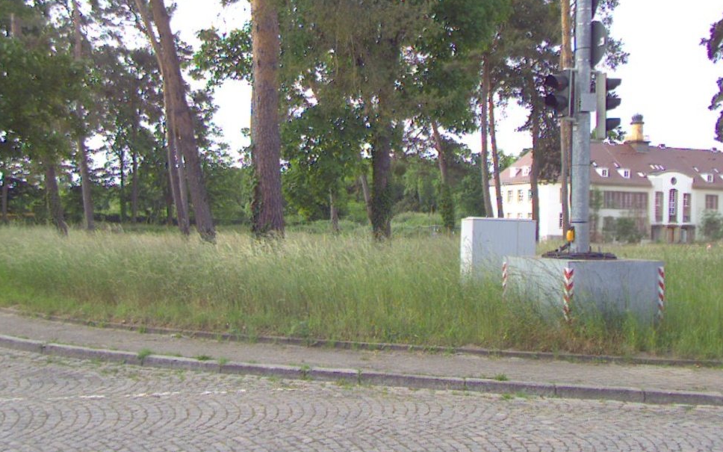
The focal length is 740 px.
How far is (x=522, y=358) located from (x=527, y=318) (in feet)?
2.21

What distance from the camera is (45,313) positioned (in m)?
10.6

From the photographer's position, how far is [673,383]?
789 cm

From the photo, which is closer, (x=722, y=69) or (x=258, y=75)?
(x=258, y=75)

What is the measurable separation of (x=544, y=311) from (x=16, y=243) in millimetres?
8688

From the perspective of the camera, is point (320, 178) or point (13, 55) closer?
point (13, 55)

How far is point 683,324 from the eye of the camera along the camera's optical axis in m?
9.63

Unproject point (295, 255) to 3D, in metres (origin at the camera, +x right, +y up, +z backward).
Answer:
(-1.03, -0.44, -11.17)

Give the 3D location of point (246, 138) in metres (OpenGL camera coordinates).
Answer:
(-2.34, 1.70, -14.67)

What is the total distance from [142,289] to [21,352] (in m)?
2.46

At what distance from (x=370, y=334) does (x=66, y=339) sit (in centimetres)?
384

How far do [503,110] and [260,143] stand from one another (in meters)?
49.8

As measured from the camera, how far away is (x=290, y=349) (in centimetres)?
910

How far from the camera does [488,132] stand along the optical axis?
57135 millimetres

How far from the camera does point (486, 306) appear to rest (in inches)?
385

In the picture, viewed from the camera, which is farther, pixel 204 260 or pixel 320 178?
pixel 320 178

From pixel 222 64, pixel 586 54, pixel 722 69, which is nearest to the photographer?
pixel 586 54

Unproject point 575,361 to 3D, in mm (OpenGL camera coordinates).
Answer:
(2360, -1468, -8733)

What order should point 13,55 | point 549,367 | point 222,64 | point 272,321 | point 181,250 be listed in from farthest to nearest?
1. point 222,64
2. point 13,55
3. point 181,250
4. point 272,321
5. point 549,367

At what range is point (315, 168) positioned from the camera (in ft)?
79.3

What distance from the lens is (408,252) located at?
1088 cm

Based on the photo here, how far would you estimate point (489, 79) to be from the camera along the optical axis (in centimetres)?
6170

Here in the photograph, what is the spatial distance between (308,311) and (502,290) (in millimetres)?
2527
